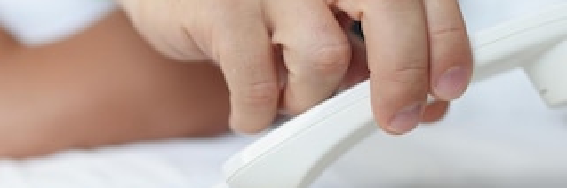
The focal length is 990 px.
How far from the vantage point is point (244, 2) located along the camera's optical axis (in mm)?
397

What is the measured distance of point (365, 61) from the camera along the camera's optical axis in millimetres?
411

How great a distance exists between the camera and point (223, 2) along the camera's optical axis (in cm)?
40

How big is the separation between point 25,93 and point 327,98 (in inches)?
12.1

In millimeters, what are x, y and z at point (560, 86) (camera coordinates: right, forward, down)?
(113, 400, -3)

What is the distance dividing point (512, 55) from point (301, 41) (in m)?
0.08

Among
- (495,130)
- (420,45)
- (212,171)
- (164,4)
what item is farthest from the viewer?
(495,130)

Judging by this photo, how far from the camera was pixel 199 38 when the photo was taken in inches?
16.8

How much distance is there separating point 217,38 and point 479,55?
0.35 feet

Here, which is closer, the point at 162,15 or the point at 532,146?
the point at 162,15

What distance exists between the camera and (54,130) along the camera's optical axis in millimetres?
641

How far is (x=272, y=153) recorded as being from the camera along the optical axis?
1.25 ft

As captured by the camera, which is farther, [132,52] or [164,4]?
[132,52]

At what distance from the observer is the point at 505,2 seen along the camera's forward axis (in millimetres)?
783

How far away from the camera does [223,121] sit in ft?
2.26

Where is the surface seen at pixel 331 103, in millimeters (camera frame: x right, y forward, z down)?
(19, 380, 4)

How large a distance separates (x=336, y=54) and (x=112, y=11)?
35 centimetres

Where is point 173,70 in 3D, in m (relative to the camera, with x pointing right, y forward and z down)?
(-0.07, 0.65, -0.02)

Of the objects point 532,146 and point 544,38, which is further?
point 532,146

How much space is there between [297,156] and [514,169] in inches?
10.9

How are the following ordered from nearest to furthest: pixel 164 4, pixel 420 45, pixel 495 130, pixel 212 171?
1. pixel 420 45
2. pixel 164 4
3. pixel 212 171
4. pixel 495 130

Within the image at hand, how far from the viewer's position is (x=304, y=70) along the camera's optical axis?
0.39 m

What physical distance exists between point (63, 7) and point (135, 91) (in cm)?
16
